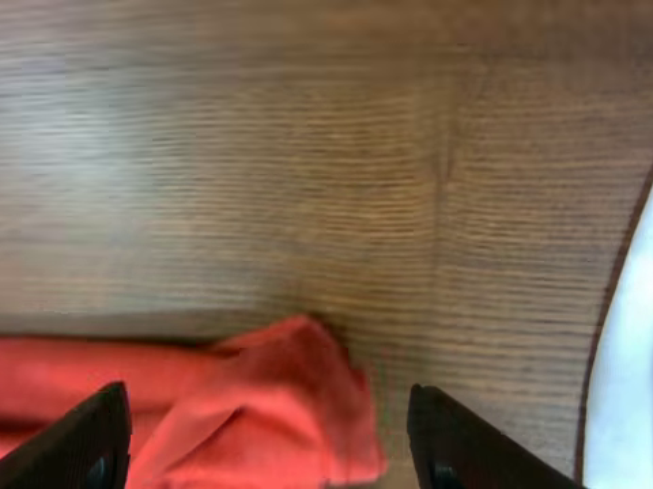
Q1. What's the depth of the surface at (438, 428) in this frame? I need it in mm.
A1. The depth is 83 mm.

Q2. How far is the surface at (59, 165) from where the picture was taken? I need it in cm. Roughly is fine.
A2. Estimated at 15 cm.

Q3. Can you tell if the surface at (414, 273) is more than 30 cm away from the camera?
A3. no

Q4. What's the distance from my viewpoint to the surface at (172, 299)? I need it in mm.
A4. Approximately 157 mm.

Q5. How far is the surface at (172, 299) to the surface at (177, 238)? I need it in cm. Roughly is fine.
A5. Approximately 2 cm.

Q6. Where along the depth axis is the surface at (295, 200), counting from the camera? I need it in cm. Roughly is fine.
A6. The surface at (295, 200) sits about 14 cm away.

